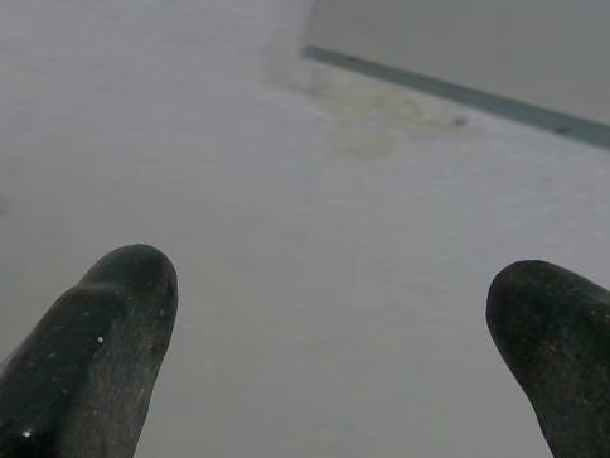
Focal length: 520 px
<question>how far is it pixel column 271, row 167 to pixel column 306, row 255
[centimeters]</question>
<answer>Looks like 6.4 cm.</answer>
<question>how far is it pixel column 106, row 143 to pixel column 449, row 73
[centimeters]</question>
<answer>Looks like 21.4 cm.</answer>
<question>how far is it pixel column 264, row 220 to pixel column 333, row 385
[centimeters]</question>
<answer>Looks like 14.6 cm.</answer>
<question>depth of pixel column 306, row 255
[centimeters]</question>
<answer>It's 33.6 cm away.</answer>
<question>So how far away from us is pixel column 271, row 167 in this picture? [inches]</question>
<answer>12.3 in.</answer>
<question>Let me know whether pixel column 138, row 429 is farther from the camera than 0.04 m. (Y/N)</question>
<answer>Y</answer>
